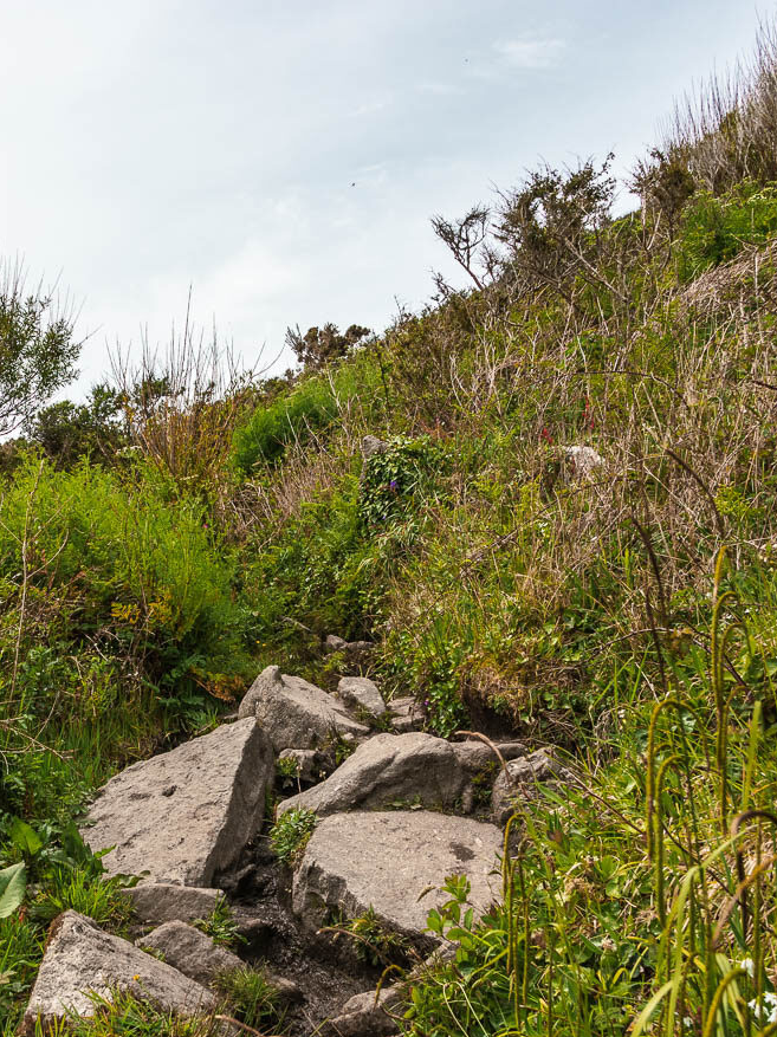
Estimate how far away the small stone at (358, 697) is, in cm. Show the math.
Opposite edges: (337, 685), (386, 707)
Real size ≈ 36.2 cm
Size in the image = √((386 - 337)² + (707 - 685)²) = 54 px
Focal length ≈ 860 px
Depth = focal length × real size / size in the image = 860 × 36.2 / 54 = 576.5 cm
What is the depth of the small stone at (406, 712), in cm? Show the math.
Opposite edges: (388, 714), (425, 714)
Real size ≈ 24.0 cm
Size in the image = 425 - 388 = 37 px
Depth = focal length × real size / size in the image = 860 × 24.0 / 37 = 557.8 cm
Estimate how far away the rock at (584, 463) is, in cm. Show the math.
Opposite edges: (563, 461), (606, 461)
Real size ≈ 27.5 cm
Size in the image = 606 - 563 = 43 px
Depth = focal length × real size / size in the image = 860 × 27.5 / 43 = 550.0 cm
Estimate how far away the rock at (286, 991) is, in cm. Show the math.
Opposite edges: (264, 972), (303, 1000)
Real size ≈ 18.8 cm
Size in the image = √((303 - 264)² + (1000 - 972)²) = 48 px
Depth = focal length × real size / size in the image = 860 × 18.8 / 48 = 336.8 cm
